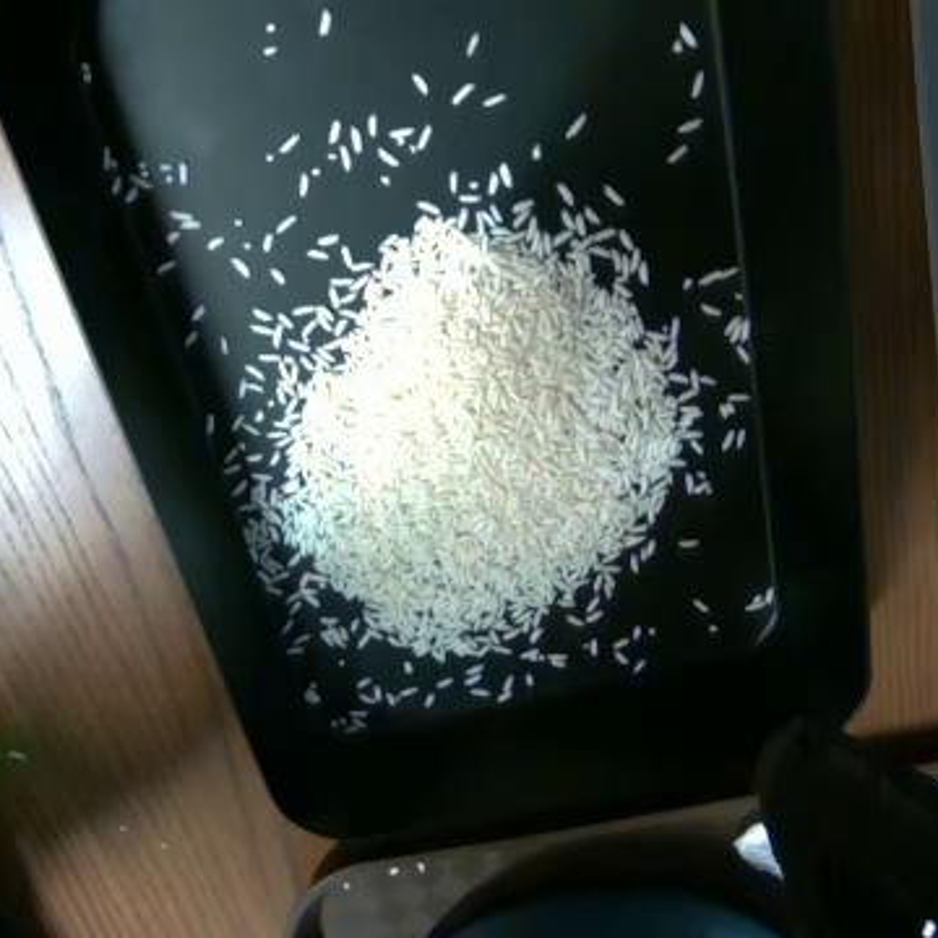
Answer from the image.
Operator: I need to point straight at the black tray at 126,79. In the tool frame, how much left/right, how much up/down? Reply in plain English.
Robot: The in-plane displacement from the gripper axis to the black tray at 126,79 amounts to 0.061 m to the left and 0.067 m up.
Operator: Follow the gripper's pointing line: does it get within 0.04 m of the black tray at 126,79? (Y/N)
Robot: N
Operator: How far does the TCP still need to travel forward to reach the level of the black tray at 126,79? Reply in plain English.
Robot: Counting only the direction the gripper points, the black tray at 126,79 is ahead of the jaw tips by 0.178 m.
